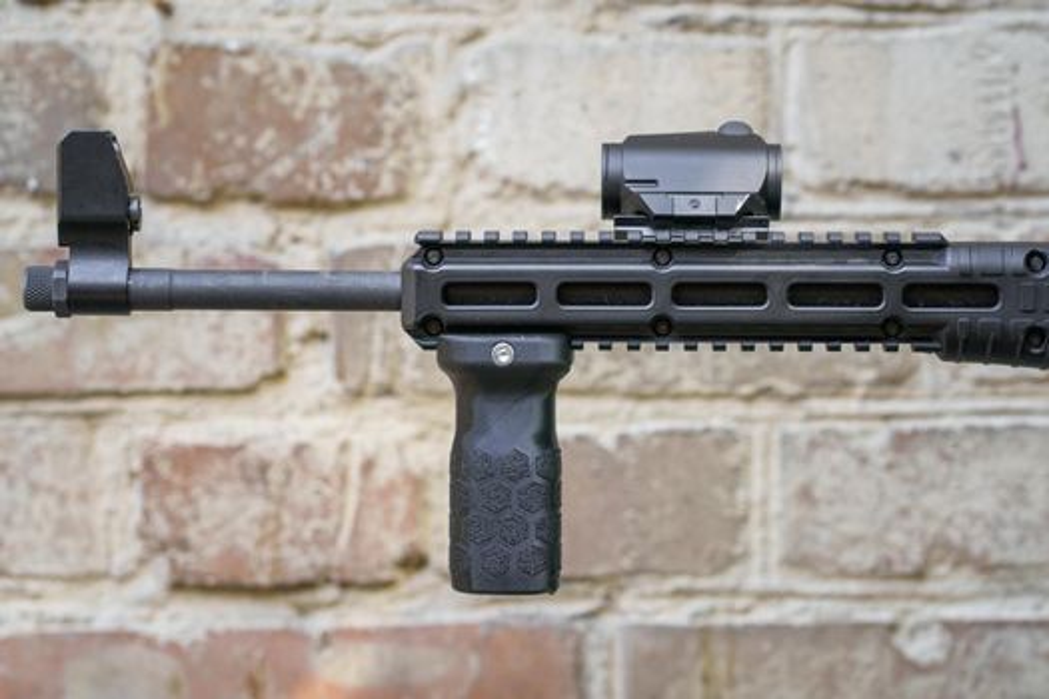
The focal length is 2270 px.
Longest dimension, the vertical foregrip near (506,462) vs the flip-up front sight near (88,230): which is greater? vertical foregrip
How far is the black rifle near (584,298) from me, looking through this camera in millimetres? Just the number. 792
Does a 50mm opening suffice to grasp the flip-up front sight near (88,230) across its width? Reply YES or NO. YES
